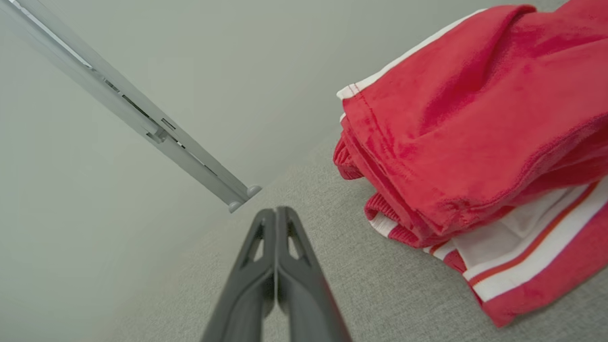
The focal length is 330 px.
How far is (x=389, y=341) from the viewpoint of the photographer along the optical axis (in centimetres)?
20.0

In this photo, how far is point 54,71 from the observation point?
2.090 feet

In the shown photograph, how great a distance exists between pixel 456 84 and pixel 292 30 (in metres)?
0.527

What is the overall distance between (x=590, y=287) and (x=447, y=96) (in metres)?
0.124

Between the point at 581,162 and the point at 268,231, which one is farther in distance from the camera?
the point at 581,162

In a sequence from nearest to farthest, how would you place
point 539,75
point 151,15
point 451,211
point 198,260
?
point 451,211, point 539,75, point 198,260, point 151,15

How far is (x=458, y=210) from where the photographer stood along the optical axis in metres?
0.166

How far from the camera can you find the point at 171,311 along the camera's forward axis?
1.255 ft

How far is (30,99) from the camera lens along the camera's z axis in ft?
2.133

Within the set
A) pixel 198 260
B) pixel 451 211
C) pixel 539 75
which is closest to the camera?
pixel 451 211

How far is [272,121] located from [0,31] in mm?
571

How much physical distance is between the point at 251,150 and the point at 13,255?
0.734 m

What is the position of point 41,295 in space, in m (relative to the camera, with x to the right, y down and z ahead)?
(-0.782, 0.373, 0.879)

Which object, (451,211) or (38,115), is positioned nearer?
(451,211)

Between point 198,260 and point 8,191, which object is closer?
point 198,260

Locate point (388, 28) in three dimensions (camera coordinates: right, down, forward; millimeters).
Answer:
(168, -286, 711)

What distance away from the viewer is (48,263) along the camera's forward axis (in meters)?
0.836

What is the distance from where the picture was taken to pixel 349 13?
686mm

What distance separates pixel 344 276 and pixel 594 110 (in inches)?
6.78

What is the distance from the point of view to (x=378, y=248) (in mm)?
252

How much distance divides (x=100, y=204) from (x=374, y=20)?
2.496ft

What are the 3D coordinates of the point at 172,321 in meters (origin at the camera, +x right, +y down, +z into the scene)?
(-0.154, 0.177, 0.366)

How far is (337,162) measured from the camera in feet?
0.888
